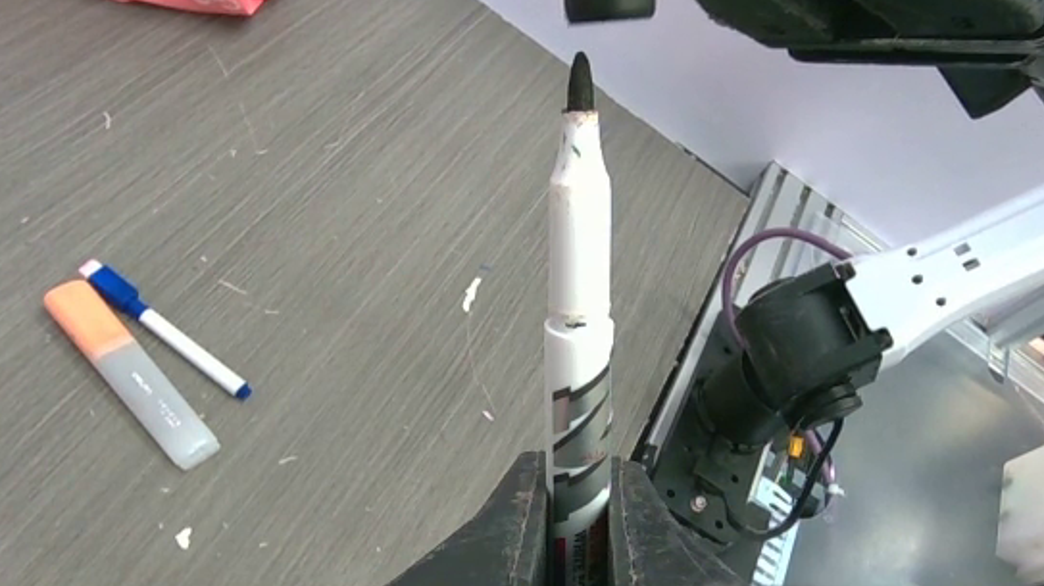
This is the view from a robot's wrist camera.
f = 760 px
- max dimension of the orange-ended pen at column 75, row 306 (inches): 5
